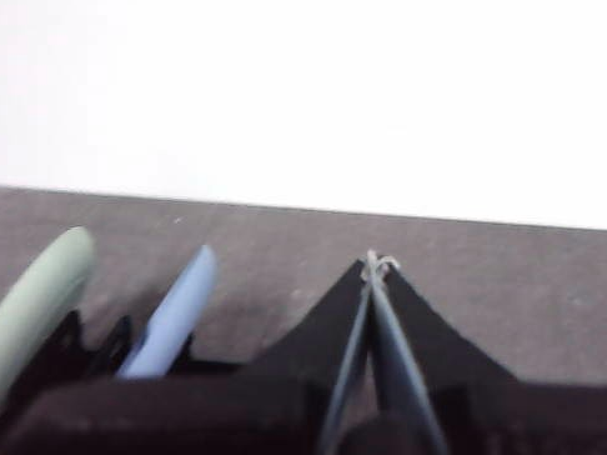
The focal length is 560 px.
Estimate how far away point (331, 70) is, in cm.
76.0
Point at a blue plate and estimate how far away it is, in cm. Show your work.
Position in the image: (174, 316)
Endpoints: (157, 307), (193, 329)
Size in the image = √((193 - 157)² + (329 - 307)²) = 42 px
Physical size ≈ 3.2 cm
Depth = focal length · physical size / size in the image = 560 · 3.2 / 42 = 42.7 cm
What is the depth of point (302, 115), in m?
0.795
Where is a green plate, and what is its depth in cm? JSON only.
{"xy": [24, 329], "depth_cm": 42.5}
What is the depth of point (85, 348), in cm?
57.2
